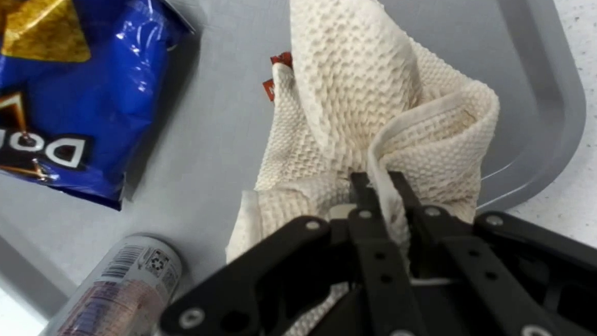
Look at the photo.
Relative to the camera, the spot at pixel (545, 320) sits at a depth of 7cm.
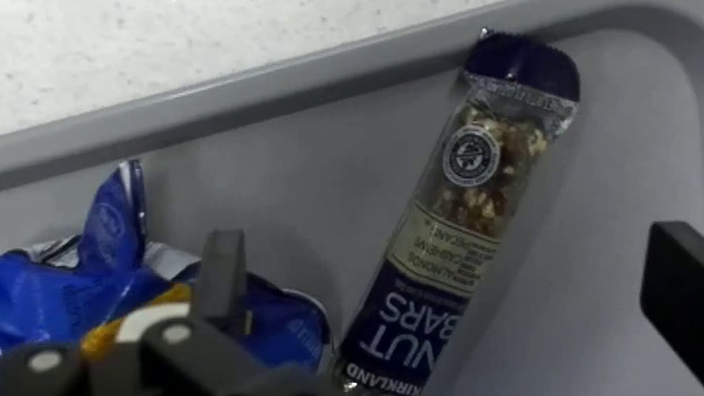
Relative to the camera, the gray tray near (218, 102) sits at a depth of 24cm.
